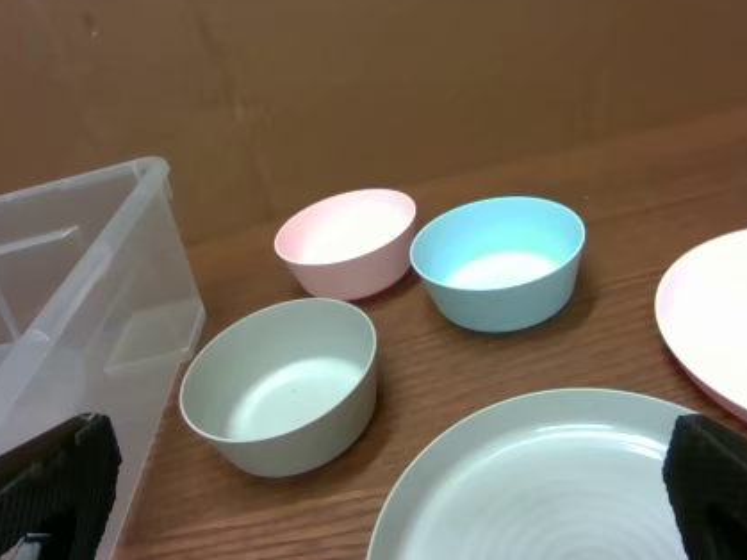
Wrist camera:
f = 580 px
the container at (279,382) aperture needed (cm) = 11.6
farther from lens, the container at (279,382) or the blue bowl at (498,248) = blue bowl
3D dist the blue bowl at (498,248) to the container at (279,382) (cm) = 19.6
